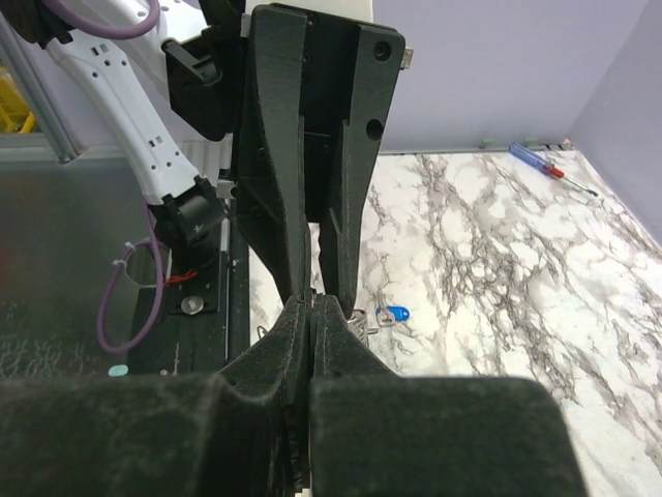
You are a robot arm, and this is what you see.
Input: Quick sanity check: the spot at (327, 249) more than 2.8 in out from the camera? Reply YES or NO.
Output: YES
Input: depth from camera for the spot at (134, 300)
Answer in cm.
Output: 57.4 cm
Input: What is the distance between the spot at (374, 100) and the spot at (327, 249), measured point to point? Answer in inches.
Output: 2.6 in
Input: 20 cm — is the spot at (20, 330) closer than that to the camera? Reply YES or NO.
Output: NO
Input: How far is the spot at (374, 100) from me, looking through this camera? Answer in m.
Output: 0.173 m
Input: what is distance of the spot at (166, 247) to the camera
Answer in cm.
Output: 61.9 cm
